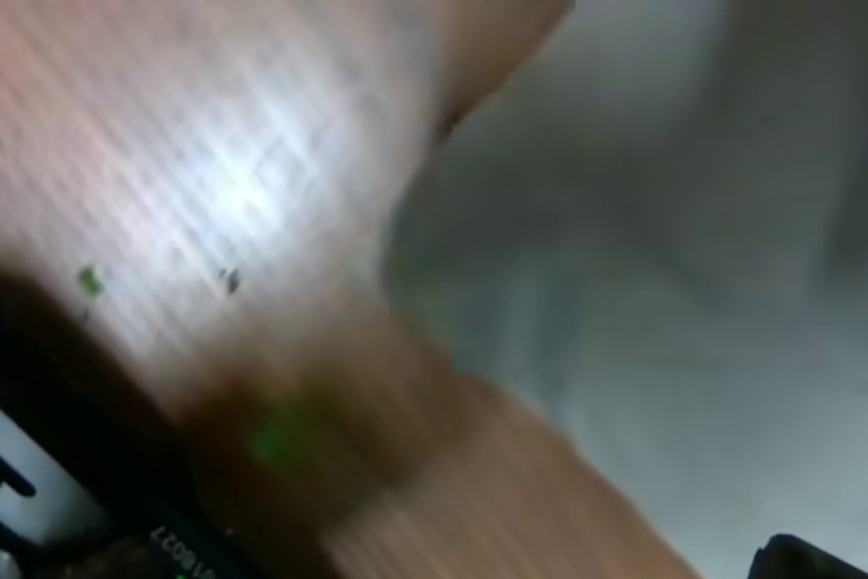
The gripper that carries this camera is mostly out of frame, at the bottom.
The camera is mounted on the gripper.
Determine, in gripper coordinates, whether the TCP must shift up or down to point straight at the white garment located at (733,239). Up
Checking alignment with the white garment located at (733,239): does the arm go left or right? Right
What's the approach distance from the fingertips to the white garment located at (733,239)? About 0.083 metres
